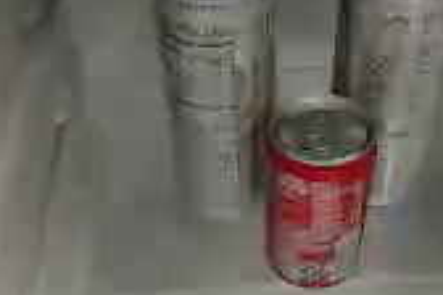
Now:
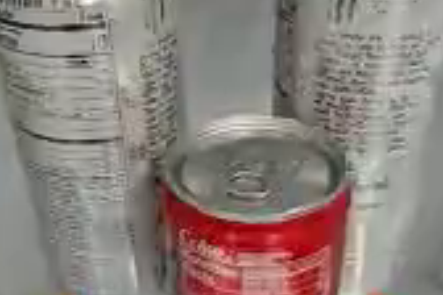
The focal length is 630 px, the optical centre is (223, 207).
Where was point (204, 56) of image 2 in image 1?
[279, 14]
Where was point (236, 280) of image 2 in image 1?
[306, 196]
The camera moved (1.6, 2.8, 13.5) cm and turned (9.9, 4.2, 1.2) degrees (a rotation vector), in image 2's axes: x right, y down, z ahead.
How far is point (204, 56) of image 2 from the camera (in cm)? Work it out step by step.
Match in image 1: (279, 14)
Lens distortion: small
With the camera's turn undone = (279, 14) rotated by (-9.9, -4.2, -1.2) degrees = (229, 128)
Parallax in y = 128 - 56 = 72 px
Pixels from centre = 128 - 207 = -79 px
Depth = (focal length · move down - pixels from centre · move ahead) / parallax = (630 · 2.8 - (-79) · 13.5) / 72 = (1764 - (-1066.5)) / 72 = 2830.5 / 72 = 39.3 cm
